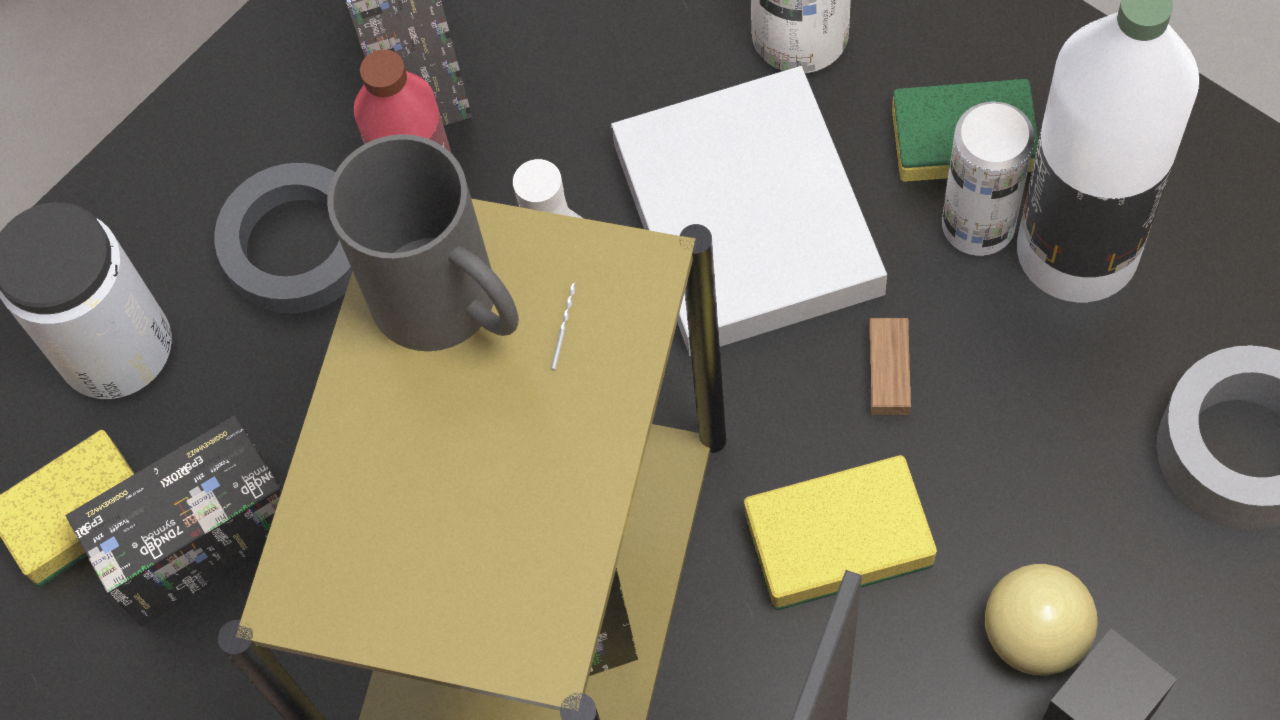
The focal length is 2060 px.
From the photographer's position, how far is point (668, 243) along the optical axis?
1.17 m

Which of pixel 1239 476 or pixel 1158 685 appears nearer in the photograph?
pixel 1158 685

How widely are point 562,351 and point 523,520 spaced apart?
0.331 ft

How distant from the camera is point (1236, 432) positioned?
1.42 meters

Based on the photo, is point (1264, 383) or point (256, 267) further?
point (256, 267)

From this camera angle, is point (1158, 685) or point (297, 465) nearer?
point (297, 465)

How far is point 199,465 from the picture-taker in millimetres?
1378

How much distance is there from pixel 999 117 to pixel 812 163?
161mm

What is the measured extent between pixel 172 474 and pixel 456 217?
41.9 centimetres

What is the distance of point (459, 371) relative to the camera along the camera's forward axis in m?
1.14

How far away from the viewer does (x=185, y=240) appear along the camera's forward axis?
5.051 ft

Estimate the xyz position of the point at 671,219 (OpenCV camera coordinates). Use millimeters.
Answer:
(23, -101, 1482)

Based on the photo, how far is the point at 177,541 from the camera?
4.451 feet

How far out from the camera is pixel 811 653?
1379mm

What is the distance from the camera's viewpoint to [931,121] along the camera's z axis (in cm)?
150.9

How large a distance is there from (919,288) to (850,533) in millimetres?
207

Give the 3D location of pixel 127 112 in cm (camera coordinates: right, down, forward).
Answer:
(-63.0, -30.4, 253.2)
